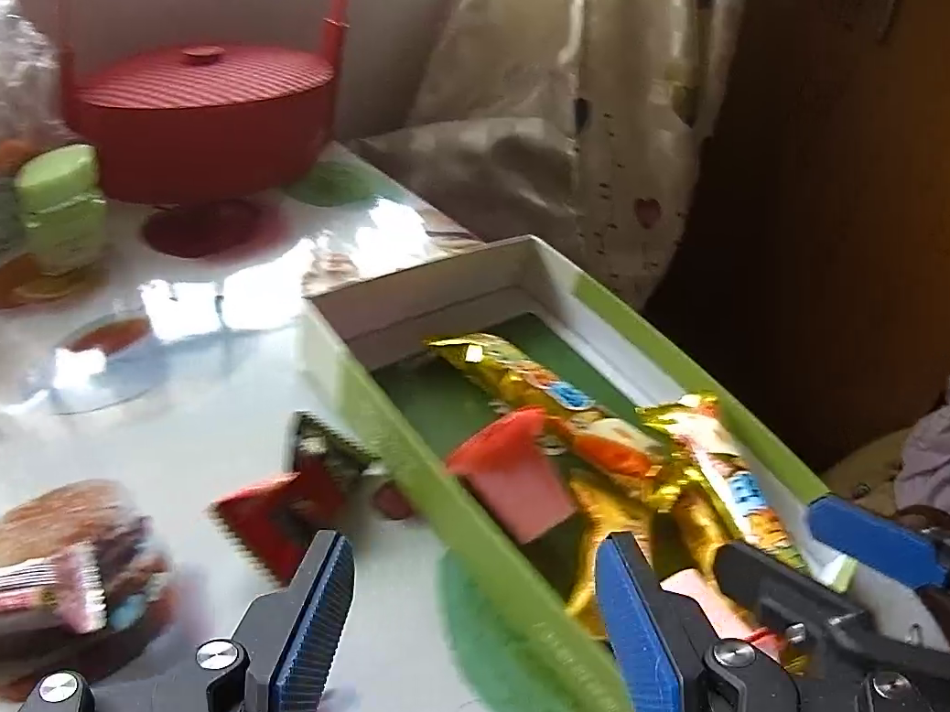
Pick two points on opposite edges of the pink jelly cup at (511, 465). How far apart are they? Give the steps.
Physical size ≈ 4.4 cm
Edge pixels: (487, 427), (551, 528)
Size in the image = sqrt((551 - 487)^2 + (528 - 427)^2) = 120 px
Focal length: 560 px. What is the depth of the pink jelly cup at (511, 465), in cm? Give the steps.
Depth = focal length * physical size / size in the image = 560 * 4.4 / 120 = 20.5 cm
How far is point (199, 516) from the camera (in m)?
0.192
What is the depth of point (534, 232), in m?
0.614
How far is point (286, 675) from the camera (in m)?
0.073
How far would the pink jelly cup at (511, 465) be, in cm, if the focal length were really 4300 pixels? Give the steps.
Depth = focal length * physical size / size in the image = 4300 * 4.4 / 120 = 157.7 cm
